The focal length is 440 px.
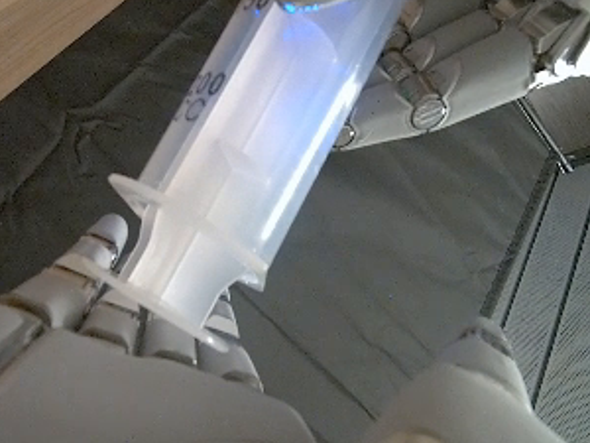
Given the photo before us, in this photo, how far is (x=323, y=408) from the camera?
0.70 metres

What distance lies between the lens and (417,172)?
35.80 inches

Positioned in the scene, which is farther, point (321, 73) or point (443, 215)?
point (443, 215)

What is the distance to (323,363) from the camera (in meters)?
0.71

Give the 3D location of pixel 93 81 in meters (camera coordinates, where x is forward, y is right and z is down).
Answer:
(0.566, -0.273, -0.173)

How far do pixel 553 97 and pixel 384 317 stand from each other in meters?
1.86

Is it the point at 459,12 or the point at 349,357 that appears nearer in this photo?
the point at 459,12

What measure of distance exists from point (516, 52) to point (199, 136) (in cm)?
13.1

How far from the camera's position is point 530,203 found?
43.86 inches

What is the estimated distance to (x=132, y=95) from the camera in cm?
59.5

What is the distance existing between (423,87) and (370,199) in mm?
645

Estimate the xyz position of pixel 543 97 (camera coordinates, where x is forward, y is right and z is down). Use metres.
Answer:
(2.248, 1.117, -0.515)

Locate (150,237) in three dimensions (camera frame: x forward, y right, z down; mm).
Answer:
(110, -38, 4)

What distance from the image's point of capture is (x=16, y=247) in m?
0.48

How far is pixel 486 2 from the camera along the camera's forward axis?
0.18m

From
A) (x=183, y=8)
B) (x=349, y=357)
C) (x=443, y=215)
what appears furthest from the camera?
(x=443, y=215)

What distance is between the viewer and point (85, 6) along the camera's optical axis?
1.686ft

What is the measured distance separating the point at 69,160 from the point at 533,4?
0.51 metres

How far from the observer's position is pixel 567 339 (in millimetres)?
1687

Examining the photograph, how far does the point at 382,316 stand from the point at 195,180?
0.73 m

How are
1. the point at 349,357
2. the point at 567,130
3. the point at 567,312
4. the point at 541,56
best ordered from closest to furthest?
the point at 541,56
the point at 349,357
the point at 567,312
the point at 567,130

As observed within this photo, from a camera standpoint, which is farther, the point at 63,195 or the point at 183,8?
the point at 183,8

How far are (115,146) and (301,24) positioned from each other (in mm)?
503
